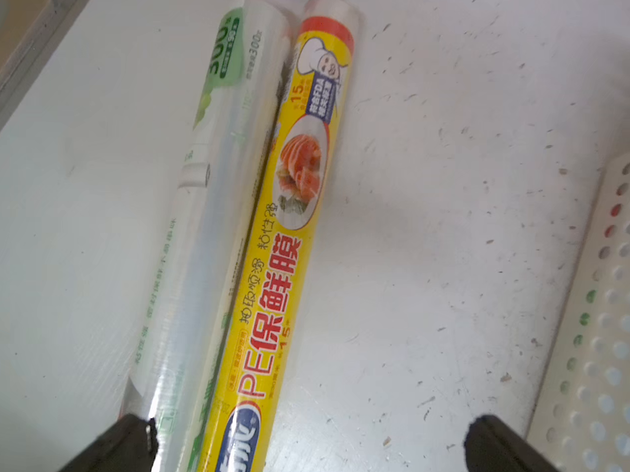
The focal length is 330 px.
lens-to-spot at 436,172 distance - 10 inches.
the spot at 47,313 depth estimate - 9 inches.
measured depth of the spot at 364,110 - 10 inches.
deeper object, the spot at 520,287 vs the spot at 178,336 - The spot at 520,287.
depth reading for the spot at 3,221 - 9 inches.
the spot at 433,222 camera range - 10 inches.
